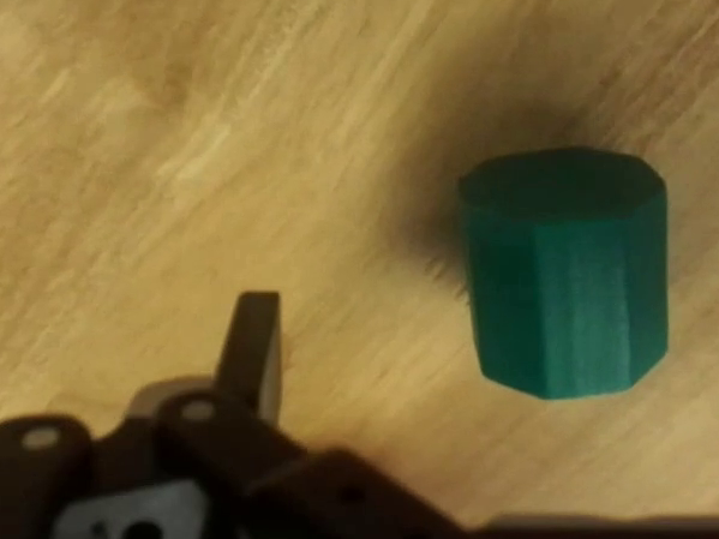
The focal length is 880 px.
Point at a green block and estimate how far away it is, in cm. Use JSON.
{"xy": [570, 291], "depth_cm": 15.8}
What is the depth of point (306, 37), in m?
0.178
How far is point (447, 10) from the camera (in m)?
0.176
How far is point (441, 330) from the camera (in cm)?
20.5
